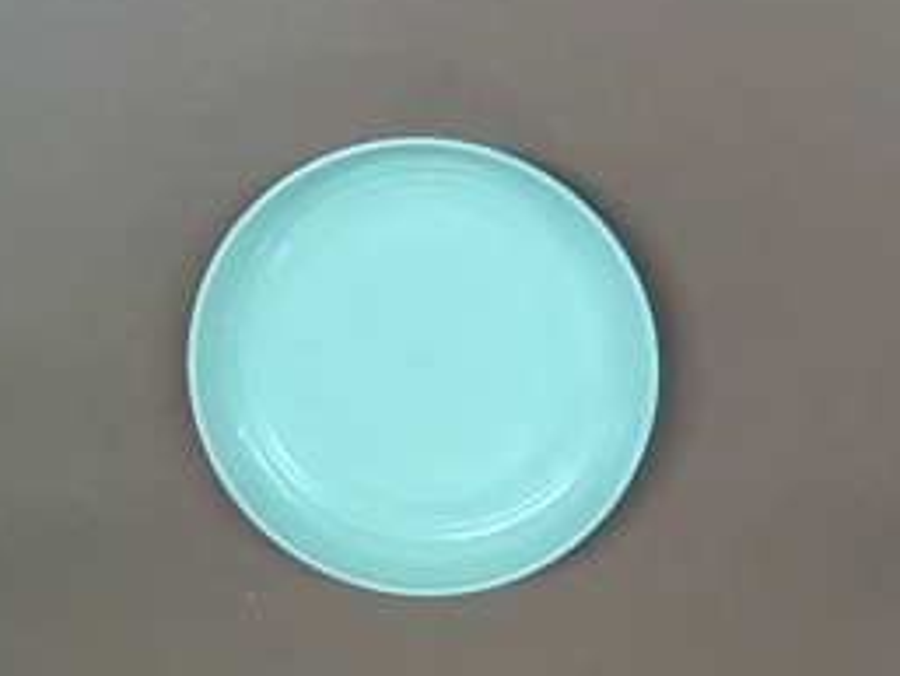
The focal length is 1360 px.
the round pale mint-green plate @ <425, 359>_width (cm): 20
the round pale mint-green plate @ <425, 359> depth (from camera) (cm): 59
